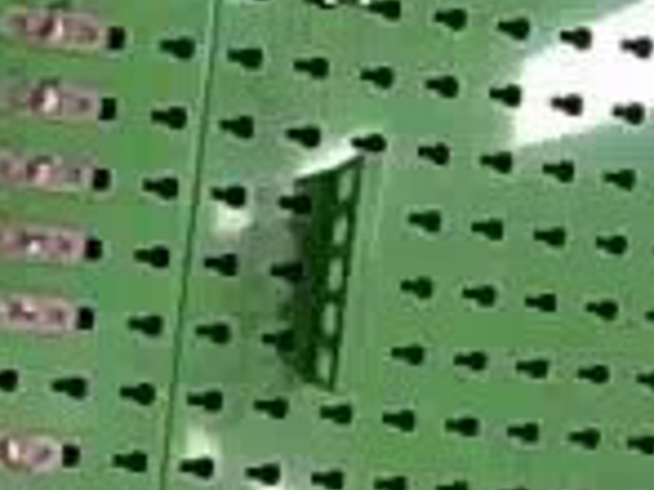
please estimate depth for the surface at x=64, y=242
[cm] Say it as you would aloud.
eighty centimetres

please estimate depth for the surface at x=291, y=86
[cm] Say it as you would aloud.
eighty-seven centimetres

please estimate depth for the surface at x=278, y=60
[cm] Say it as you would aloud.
eighty-six centimetres

